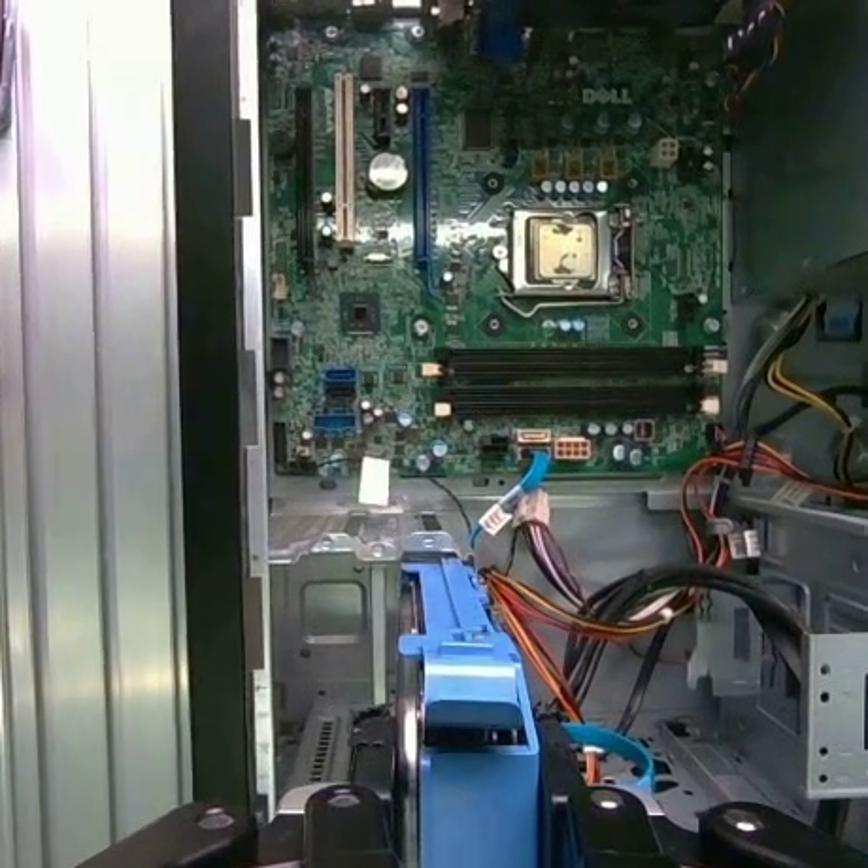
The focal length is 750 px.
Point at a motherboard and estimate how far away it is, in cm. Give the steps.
Location: (497, 221)
Edges: (494, 48), (494, 472)
Size in pixels = 472 - 48 = 424 px
Physical size ~ 22.2 cm
Distance = focal length * physical size / size in pixels = 750 * 22.2 / 424 = 39.3 cm
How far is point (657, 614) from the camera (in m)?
0.364
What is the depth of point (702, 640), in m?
0.366
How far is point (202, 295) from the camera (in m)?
0.241
